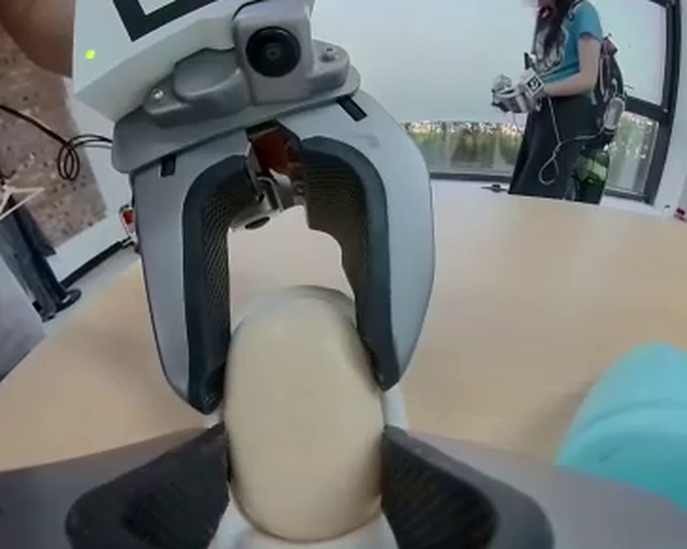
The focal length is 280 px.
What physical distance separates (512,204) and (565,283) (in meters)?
0.235

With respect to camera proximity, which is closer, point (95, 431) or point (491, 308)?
point (95, 431)

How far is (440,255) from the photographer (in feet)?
1.142

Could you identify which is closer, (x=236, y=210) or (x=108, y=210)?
(x=236, y=210)

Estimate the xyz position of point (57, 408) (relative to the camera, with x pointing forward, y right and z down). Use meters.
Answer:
(0.166, -0.254, 0.120)

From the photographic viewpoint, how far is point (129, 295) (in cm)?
30.5

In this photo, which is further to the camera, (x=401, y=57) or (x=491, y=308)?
(x=401, y=57)

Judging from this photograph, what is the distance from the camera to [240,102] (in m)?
0.095

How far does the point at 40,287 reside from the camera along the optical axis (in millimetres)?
1425

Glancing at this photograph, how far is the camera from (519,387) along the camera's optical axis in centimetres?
19.1

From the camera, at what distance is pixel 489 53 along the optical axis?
1.515m

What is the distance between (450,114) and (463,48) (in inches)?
17.29

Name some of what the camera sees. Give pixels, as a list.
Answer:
- person (567, 66)

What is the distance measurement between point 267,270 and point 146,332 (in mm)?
155

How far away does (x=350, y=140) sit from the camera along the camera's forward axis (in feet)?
0.339

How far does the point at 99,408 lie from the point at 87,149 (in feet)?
10.065

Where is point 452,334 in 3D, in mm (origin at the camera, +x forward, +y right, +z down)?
(240, 94, 51)

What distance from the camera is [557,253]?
343 millimetres
